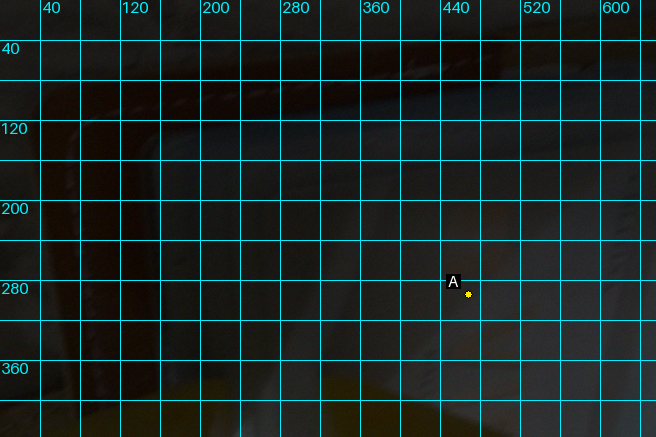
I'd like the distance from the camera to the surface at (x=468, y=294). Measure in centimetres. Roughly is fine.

9

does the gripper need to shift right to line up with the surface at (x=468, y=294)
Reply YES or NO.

YES.

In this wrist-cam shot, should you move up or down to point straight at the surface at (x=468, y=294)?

up

